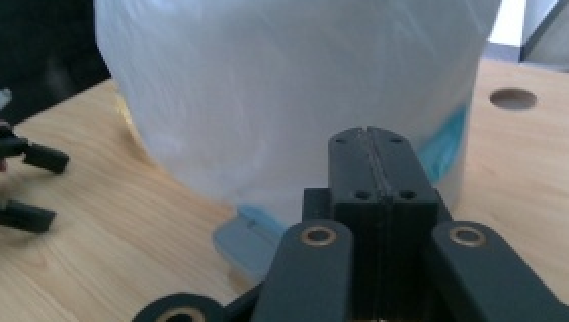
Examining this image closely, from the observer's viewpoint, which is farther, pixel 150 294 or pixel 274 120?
pixel 150 294

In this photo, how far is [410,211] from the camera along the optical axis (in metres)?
0.079

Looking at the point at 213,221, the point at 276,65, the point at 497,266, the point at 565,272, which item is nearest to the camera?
the point at 497,266

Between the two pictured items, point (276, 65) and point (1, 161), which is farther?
point (1, 161)

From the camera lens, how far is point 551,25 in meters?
1.927

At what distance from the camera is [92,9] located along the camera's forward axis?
53.33 inches

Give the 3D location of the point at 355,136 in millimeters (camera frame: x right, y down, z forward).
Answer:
(20, -7, 123)

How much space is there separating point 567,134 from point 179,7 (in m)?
0.386

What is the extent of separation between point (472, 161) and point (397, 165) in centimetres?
33.5

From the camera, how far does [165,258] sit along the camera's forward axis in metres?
0.374

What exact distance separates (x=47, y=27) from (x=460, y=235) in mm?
1455

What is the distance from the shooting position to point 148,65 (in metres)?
0.197

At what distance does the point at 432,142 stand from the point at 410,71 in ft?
0.229

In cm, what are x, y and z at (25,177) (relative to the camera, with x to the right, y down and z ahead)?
(-28.6, 1.7, 51.9)

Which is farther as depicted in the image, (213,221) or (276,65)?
(213,221)

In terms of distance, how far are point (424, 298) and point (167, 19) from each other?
0.141 meters

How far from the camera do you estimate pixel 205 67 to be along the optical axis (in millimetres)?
186

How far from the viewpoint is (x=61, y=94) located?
4.533 feet

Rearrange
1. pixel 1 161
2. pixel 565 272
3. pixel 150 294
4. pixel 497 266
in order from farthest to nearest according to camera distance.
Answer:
pixel 1 161, pixel 150 294, pixel 565 272, pixel 497 266

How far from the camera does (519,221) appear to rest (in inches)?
12.90

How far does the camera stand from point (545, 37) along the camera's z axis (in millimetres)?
1841

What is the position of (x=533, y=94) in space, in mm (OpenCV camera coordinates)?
(277, -74, 461)

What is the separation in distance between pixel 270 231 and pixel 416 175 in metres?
0.249
